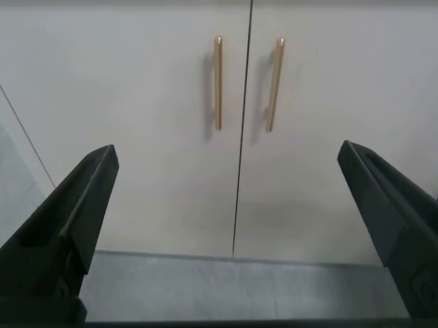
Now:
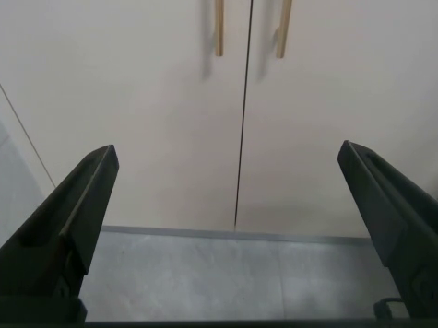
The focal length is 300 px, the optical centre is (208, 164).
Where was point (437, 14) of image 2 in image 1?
[400, 99]
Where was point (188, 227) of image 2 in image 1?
[191, 253]
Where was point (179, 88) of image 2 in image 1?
[184, 149]
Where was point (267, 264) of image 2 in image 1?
[262, 286]
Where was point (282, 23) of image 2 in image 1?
[271, 106]
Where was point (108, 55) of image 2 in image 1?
[123, 124]
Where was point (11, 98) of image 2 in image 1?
[38, 152]
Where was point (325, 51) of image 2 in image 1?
[308, 123]
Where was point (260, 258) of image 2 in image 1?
[256, 279]
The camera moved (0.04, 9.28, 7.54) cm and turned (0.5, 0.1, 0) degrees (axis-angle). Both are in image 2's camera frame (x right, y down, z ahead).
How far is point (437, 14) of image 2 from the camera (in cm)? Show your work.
In image 1: (400, 99)
Lens distortion: small
Without the rotation = (400, 99) rotated by (-0.5, -0.1, 0) degrees = (399, 102)
Disparity in y = 102 − 14 = 88 px
Pixels from centre = 102 − 164 = -62 px
Depth = (focal length × move down − pixels from centre × move ahead) / disparity = (300 × 9.28 − (-62) × 7.54) / 88 = (2784 − (-467.48)) / 88 = 3251.48 / 88 = 36.9 cm
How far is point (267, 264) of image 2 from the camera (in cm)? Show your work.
In image 1: (262, 286)
Lens distortion: small
Without the rotation = (262, 286) rotated by (-0.5, -0.1, 0) degrees = (262, 289)
Disparity in y = 289 − 264 = 25 px
Pixels from centre = 289 − 164 = 125 px
Depth = (focal length × move down − pixels from centre × move ahead) / disparity = (300 × 9.28 − 125 × 7.54) / 25 = (2784 − 942.5) / 25 = 1841.5 / 25 = 73.7 cm
